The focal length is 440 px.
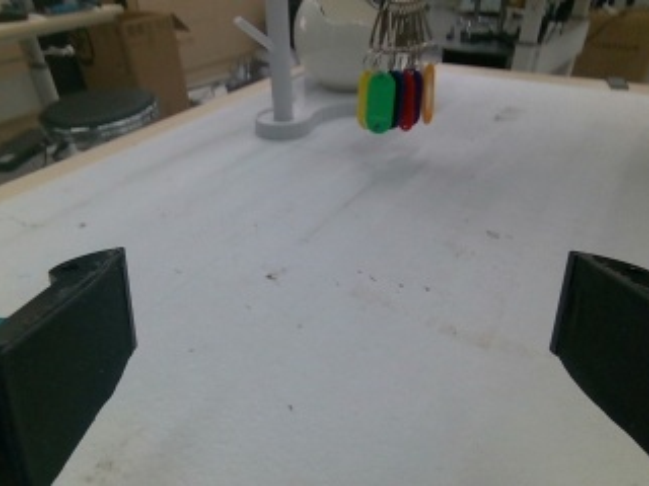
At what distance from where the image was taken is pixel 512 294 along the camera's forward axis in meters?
0.24

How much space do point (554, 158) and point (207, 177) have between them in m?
0.30

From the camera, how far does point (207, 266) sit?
0.27m

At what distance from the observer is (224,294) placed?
24.6 cm

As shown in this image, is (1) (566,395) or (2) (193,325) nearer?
(1) (566,395)

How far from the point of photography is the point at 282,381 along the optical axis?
0.20 meters

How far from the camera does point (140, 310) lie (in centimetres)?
23.6

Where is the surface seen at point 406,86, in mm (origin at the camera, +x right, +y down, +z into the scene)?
(62, -120, 340)

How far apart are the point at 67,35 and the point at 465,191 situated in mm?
2252

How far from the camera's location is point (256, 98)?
0.56 metres

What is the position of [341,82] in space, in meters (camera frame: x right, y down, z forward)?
(0.019, -0.180, 0.493)

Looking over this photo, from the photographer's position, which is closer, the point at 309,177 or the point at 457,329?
the point at 457,329

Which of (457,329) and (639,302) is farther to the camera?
(457,329)

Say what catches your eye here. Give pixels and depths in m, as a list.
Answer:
- tags [394, 96]: 0.341 m
- white bowl [335, 41]: 0.458 m

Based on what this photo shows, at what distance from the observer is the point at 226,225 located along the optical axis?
0.31 m

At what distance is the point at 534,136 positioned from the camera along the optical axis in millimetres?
431

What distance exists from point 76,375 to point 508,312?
0.707 ft

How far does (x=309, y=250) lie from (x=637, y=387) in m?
0.22
